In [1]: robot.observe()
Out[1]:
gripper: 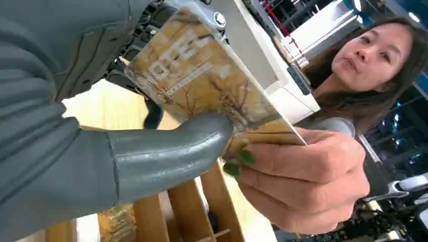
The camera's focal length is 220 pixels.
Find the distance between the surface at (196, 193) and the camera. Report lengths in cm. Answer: Roughly 29.6 cm.
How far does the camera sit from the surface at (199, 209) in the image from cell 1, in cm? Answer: That's 28.9 cm.
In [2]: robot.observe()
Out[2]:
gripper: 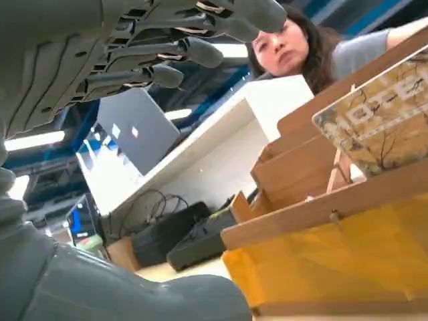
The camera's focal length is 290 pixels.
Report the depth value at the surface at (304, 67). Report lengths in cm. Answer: It's 75.2 cm away.
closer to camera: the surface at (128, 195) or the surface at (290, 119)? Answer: That's the surface at (290, 119).
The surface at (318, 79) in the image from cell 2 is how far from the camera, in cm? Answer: Roughly 69.7 cm.
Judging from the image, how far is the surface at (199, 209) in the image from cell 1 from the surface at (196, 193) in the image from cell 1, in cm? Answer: Around 2.1 cm.
